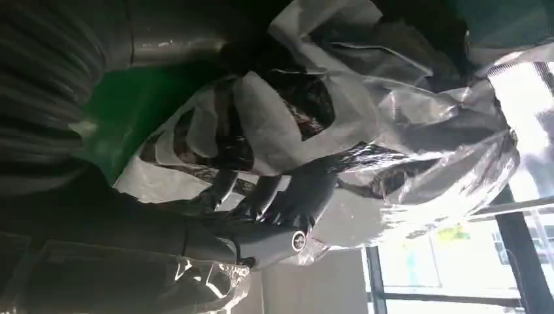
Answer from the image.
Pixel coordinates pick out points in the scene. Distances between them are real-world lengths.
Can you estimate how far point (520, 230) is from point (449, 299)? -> 35.9 inches
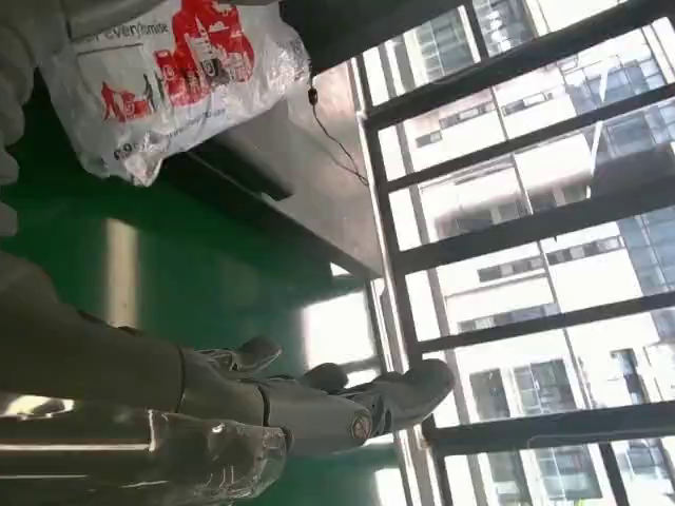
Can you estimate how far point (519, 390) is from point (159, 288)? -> 116.9 inches
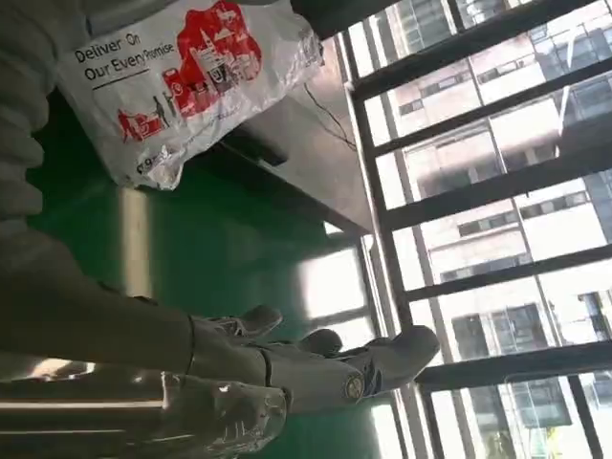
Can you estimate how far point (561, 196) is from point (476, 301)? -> 38.0 inches
